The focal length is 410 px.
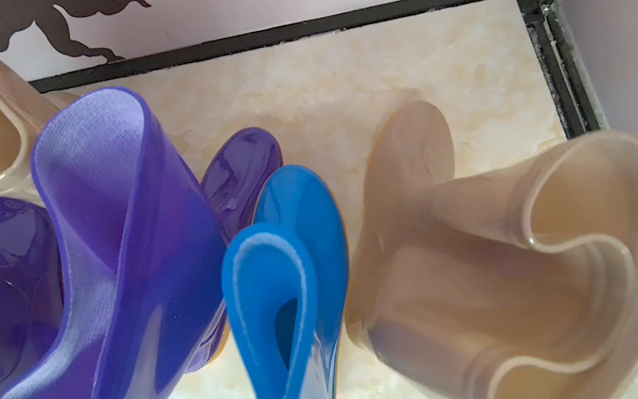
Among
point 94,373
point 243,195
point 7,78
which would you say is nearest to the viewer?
point 94,373

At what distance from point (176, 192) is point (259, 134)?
0.749ft

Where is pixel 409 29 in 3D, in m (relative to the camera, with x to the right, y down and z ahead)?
(0.106, -0.191, 0.523)

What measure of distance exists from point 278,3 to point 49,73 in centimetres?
32.1

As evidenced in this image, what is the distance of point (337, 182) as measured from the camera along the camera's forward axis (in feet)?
1.524

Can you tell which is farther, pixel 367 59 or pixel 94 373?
pixel 367 59

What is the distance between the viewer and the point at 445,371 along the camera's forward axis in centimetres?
18.4

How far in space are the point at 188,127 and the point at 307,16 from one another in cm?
21.1

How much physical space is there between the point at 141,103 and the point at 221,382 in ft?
0.998

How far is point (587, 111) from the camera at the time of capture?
53.0cm

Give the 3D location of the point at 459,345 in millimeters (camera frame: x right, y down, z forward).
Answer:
(61, 60, 186)

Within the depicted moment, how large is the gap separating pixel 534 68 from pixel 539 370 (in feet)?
1.395

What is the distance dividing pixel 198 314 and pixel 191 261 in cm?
4.0

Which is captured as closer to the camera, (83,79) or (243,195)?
(243,195)

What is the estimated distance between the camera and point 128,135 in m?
0.191

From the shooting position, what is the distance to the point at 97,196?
0.198 meters

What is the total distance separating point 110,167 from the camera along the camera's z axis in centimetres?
19.6

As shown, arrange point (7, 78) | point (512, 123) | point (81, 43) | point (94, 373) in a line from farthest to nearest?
point (81, 43)
point (512, 123)
point (7, 78)
point (94, 373)

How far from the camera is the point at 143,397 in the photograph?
195mm

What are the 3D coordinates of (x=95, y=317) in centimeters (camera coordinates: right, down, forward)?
(-10.3, 5.0, 17.8)

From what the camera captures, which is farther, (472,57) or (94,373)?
(472,57)

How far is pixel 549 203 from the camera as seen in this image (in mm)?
190

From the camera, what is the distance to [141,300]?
180mm
